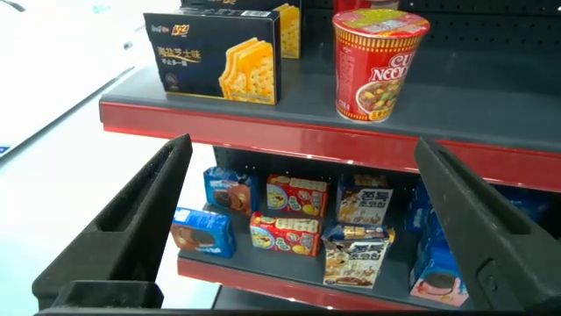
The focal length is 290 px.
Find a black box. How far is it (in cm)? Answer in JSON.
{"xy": [216, 47], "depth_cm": 34.8}
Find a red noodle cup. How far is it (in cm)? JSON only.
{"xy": [379, 34], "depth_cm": 27.4}
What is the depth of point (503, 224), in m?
0.08
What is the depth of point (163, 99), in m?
0.39
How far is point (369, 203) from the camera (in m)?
0.62
